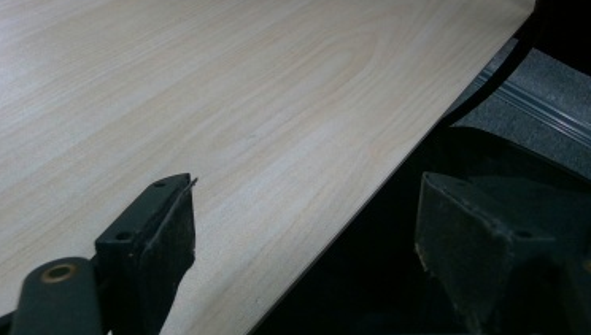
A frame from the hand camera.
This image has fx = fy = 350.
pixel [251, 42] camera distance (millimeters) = 199
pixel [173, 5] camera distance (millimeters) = 209
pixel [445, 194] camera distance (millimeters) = 88
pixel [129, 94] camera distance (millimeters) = 168
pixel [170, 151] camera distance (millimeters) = 153
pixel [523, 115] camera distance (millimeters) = 950
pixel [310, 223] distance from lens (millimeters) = 144
